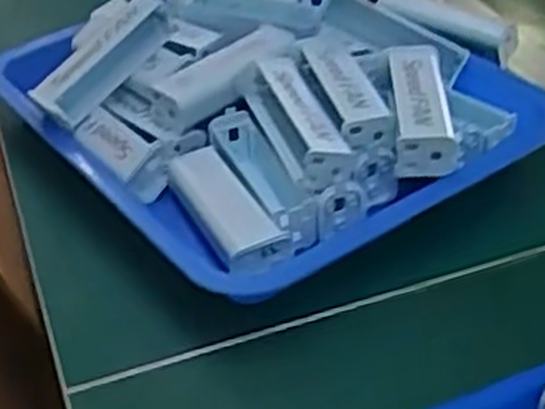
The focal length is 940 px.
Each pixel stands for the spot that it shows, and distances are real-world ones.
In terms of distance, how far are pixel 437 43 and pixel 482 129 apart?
0.268 feet

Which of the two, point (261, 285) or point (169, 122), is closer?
point (261, 285)

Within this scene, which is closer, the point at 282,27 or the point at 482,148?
the point at 482,148

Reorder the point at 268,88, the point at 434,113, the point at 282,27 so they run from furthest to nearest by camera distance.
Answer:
the point at 282,27
the point at 268,88
the point at 434,113

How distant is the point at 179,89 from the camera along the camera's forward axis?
0.595 m

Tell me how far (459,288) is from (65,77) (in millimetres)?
280

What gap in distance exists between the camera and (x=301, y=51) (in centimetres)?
59.6

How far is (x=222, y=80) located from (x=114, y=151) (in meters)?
0.081

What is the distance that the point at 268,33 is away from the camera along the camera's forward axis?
630 millimetres

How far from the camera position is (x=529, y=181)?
1.791 ft

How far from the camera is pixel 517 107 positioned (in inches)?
22.81

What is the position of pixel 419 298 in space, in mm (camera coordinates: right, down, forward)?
(78, 50, 500)

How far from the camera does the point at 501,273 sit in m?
0.511

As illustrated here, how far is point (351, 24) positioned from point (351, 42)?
0.038 ft

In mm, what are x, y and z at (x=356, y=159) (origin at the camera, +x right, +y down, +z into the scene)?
(47, -25, 530)

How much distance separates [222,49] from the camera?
0.615m

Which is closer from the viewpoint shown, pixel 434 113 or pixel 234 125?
pixel 434 113

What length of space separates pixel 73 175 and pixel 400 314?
221 mm

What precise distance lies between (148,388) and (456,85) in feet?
0.933

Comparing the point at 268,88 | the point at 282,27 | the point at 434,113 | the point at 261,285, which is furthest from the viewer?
the point at 282,27

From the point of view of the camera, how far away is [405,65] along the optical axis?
1.865 feet

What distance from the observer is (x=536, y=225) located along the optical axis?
0.529 m

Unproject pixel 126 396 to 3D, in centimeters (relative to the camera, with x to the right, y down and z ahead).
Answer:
(-7.2, 9.4, 45.6)
